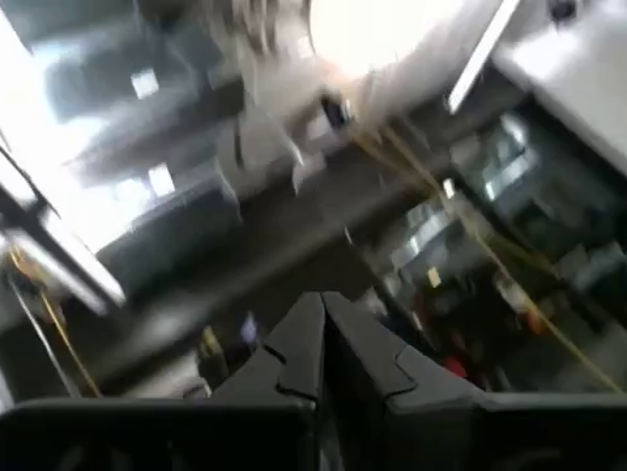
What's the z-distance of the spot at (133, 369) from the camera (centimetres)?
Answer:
333.9 cm.
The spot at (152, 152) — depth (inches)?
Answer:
100.8 in.
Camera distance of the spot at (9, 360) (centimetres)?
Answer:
313.7 cm.
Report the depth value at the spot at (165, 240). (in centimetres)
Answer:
335.8 cm.
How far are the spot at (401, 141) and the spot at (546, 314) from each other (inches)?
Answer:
82.9 in.
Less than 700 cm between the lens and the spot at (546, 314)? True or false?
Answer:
True.
